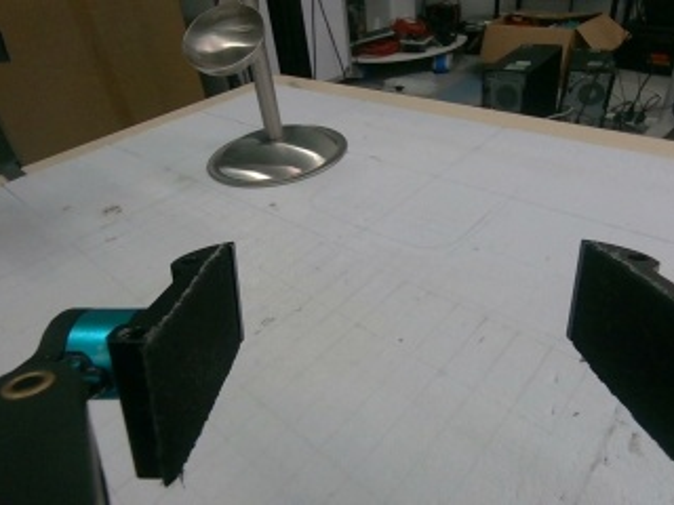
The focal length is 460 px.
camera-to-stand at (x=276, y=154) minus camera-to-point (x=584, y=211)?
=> About 12.8cm
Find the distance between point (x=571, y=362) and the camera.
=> About 22.9cm
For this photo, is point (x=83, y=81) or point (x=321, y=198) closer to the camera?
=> Point (x=321, y=198)
